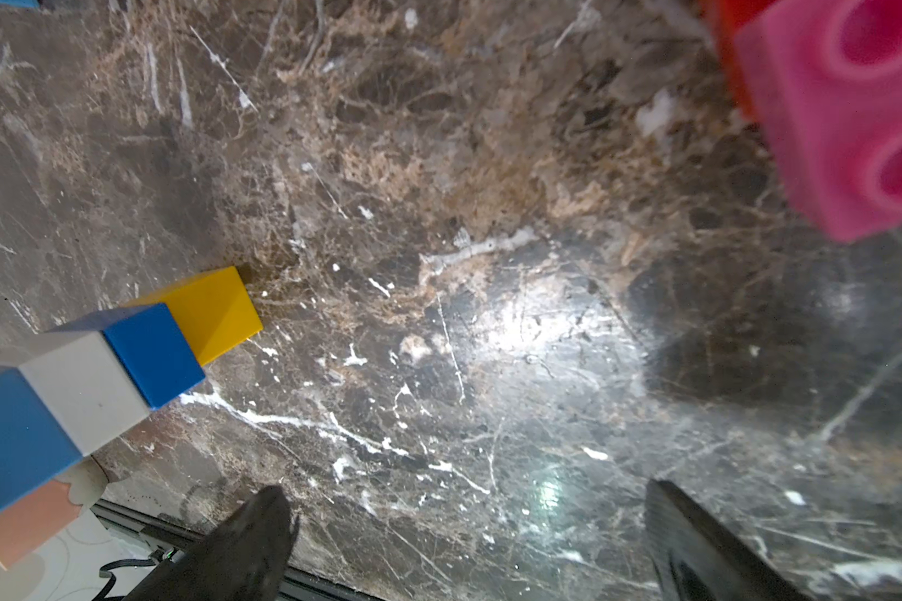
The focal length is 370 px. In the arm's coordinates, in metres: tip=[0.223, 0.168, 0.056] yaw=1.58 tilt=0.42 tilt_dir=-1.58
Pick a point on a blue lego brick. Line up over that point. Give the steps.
Blue lego brick: pixel (144, 337)
Going straight down, the gripper lands at: (524, 384)
Error right in the picture ~ -0.124 m
Error up in the picture ~ 0.017 m
Picture right, in the arm's axes = (cos(yaw), sin(yaw)) = (cos(1.58), sin(1.58)) = (-0.009, 1.000)
Picture up, in the arm's axes = (-sin(yaw), cos(yaw)) = (-1.000, -0.009)
Move = error right * picture right + error up * picture up = -0.124 * (-0.009, 1.000) + 0.017 * (-1.000, -0.009) = (-0.016, -0.124) m
Target = tip + move = (0.223, 0.168) + (-0.016, -0.124) = (0.207, 0.044) m
Length of the move = sqrt((-0.016)**2 + (-0.124)**2) = 0.125 m
Lined up before the move (within 0.02 m)? 0.125 >= 0.02, so no
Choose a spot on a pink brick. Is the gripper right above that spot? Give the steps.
Pink brick: pixel (870, 55)
Going straight down, the gripper lands at: (524, 384)
Error right in the picture ~ 0.048 m
Error up in the picture ~ 0.092 m
Picture right, in the arm's axes = (cos(yaw), sin(yaw)) = (cos(1.58), sin(1.58)) = (-0.009, 1.000)
Picture up, in the arm's axes = (-sin(yaw), cos(yaw)) = (-1.000, -0.009)
Move = error right * picture right + error up * picture up = 0.048 * (-0.009, 1.000) + 0.092 * (-1.000, -0.009) = (-0.092, 0.047) m
Target = tip + move = (0.223, 0.168) + (-0.092, 0.047) = (0.131, 0.215) m
Length of the move = sqrt((-0.092)**2 + 0.047**2) = 0.103 m
Lined up (within 0.02 m)? 0.103 >= 0.02, so no
